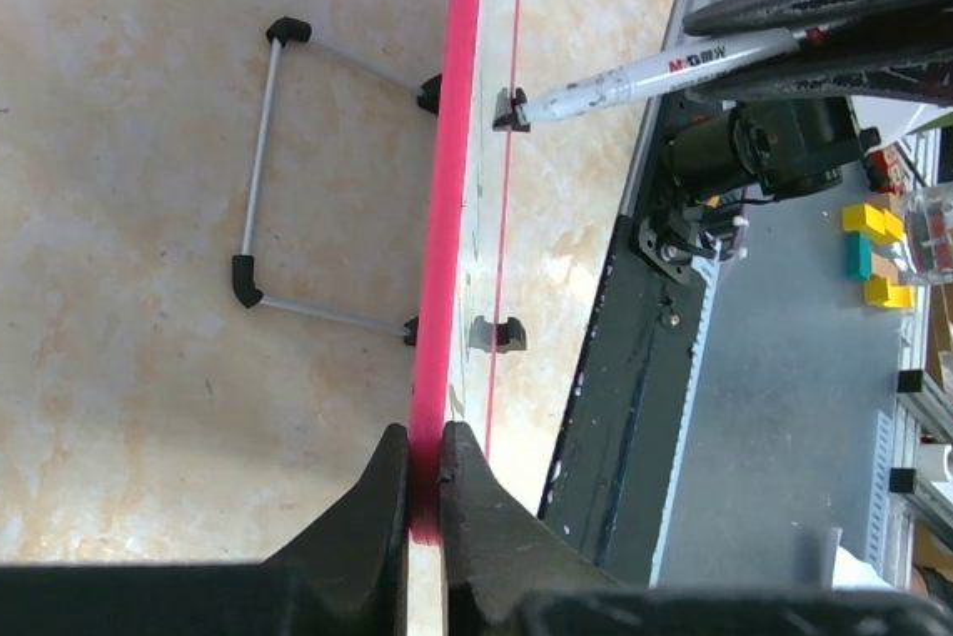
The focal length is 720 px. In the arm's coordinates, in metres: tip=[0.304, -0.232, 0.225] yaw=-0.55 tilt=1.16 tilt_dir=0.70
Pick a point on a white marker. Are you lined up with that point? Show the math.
White marker: pixel (665, 72)
Going straight down, the gripper lands at: (150, 461)
Offset right in the picture: about 0.059 m
Offset up in the picture: about 0.094 m
Picture right, in the arm's axes = (cos(yaw), sin(yaw)) = (cos(-0.55), sin(-0.55)) = (0.853, -0.523)
Picture up, in the arm's axes = (-sin(yaw), cos(yaw)) = (0.523, 0.853)
Move = offset right * picture right + offset up * picture up = 0.059 * (0.853, -0.523) + 0.094 * (0.523, 0.853) = (0.099, 0.049) m
Target = tip + move = (0.304, -0.232) + (0.099, 0.049) = (0.403, -0.183) m
Distance to move = sqrt(0.099^2 + 0.049^2) = 0.110 m
Lined up (within 0.02 m)? 0.110 >= 0.02, so no
